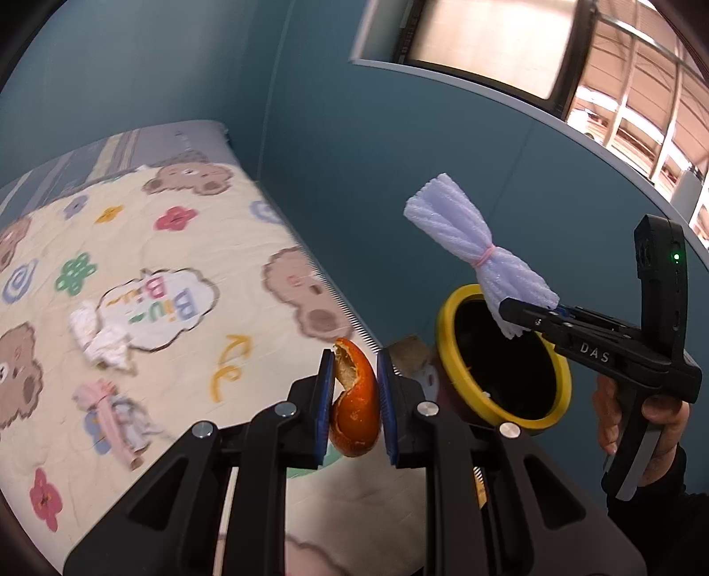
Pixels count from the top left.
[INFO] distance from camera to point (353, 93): 76.3 cm
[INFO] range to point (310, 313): 35.0 cm
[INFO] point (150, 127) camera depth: 96.9 cm
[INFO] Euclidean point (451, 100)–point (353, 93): 41.3 cm
